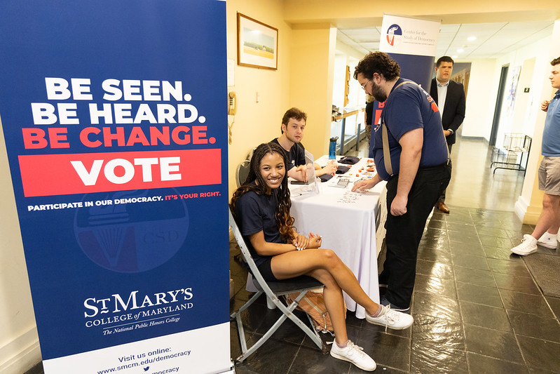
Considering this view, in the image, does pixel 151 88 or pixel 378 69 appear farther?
pixel 378 69

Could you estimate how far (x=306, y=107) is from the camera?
478 centimetres

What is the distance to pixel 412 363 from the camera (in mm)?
1877

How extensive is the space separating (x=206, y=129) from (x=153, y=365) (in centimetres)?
94

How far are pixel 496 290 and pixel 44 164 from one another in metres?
2.88

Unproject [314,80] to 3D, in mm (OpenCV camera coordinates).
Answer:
(454, -1409, 4672)

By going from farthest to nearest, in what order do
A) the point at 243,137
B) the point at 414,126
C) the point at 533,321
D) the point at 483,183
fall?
the point at 483,183
the point at 243,137
the point at 533,321
the point at 414,126

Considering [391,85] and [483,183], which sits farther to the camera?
[483,183]

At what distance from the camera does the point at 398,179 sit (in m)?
2.07

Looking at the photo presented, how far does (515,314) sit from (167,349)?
2.20m

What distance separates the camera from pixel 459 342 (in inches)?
80.3

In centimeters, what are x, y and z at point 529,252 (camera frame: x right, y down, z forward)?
(223, 59, 315)

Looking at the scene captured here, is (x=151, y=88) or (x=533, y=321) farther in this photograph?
(x=533, y=321)

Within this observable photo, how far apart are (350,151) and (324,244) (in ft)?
21.8

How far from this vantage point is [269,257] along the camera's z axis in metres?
1.82

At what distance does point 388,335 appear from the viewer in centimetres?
209

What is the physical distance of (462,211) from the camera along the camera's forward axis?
169 inches

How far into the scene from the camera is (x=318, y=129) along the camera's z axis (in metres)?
4.80

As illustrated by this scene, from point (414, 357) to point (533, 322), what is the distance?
3.08ft

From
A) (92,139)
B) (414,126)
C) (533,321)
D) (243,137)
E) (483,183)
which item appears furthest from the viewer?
(483,183)

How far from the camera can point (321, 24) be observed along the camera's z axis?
4.47 metres

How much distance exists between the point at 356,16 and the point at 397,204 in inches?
115

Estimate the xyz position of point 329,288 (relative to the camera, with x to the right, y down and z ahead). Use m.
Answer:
(0.26, 0.52, 1.82)
